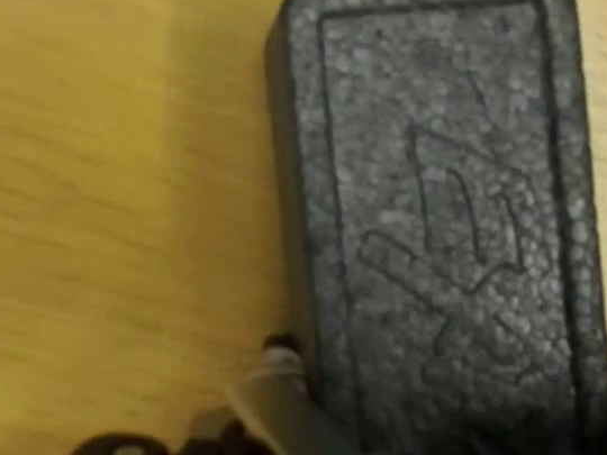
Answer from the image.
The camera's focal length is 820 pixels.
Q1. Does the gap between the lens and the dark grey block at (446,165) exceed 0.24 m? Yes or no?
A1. No.

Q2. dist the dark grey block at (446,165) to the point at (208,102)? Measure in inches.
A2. 2.1 in.

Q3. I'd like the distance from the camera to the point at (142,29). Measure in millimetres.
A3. 156 mm.

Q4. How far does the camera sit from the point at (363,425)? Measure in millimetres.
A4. 126 mm.

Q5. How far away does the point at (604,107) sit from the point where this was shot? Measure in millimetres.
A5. 174 mm.

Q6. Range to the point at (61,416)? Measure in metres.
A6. 0.165 m.

